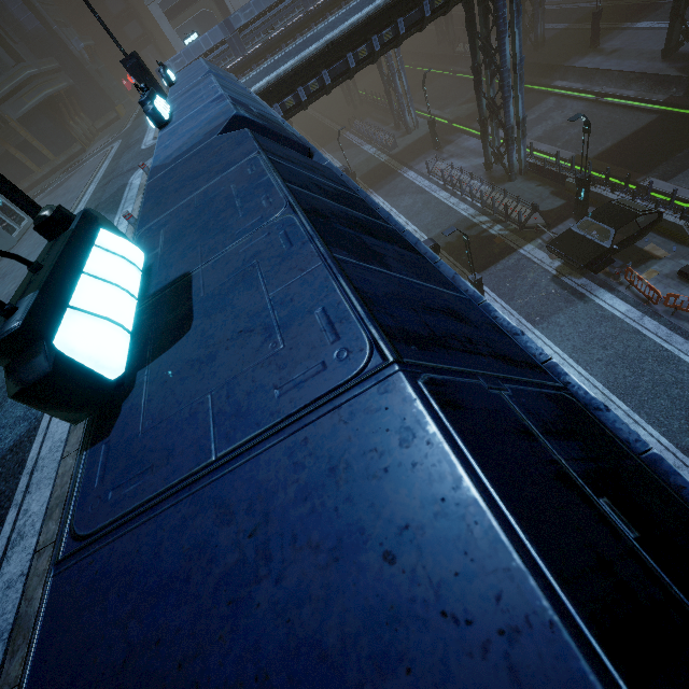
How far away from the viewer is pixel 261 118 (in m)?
4.45

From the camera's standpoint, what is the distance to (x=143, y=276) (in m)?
2.10

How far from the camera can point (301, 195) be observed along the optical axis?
2031 millimetres

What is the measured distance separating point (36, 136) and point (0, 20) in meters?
11.8

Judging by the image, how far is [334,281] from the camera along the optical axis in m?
1.27

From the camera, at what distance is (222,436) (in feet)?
3.44

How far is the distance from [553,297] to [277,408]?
750 inches

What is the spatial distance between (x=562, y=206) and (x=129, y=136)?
29.6 m

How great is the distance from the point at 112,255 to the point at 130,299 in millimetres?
332

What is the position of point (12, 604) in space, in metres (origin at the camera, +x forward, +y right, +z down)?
(3.74, -3.61, 2.82)

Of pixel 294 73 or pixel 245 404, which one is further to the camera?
pixel 294 73

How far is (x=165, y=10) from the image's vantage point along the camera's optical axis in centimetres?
4003

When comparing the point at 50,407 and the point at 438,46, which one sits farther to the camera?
the point at 438,46

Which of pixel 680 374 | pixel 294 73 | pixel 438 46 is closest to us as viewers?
pixel 680 374

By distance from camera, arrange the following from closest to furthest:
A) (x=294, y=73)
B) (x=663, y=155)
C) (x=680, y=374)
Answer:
1. (x=680, y=374)
2. (x=294, y=73)
3. (x=663, y=155)

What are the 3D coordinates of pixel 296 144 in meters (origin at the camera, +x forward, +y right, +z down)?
(4.21, -0.59, -2.44)

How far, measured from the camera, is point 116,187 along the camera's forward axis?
15312mm

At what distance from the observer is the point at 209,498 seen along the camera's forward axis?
94 cm

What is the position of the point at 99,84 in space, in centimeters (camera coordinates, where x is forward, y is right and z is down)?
(3822, -2717, -2884)

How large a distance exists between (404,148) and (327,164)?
33.3 metres

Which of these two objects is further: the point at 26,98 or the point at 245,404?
the point at 26,98

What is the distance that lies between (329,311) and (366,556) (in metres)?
0.73

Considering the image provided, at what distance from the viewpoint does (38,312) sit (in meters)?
1.25
